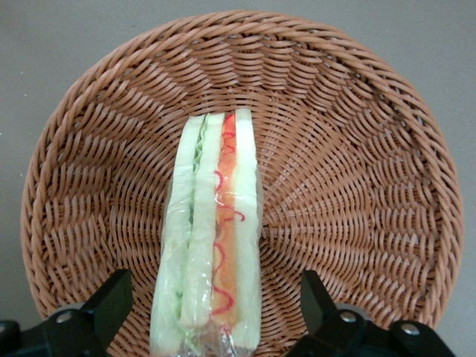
Could you estimate how far the basket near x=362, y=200 is from the fingertips of the gripper (mm)? Answer: approx. 133 mm
